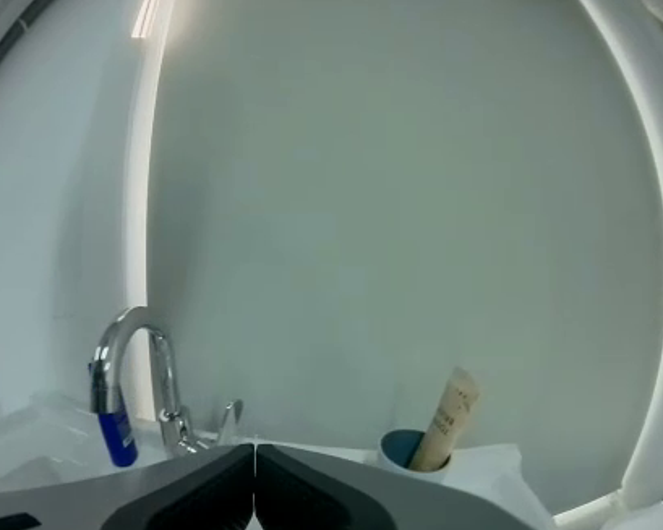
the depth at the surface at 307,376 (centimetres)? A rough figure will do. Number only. 42
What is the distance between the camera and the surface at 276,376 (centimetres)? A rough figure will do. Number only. 42
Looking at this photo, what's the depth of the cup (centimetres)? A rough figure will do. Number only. 22
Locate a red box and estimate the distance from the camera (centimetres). not in the image
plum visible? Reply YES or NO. NO
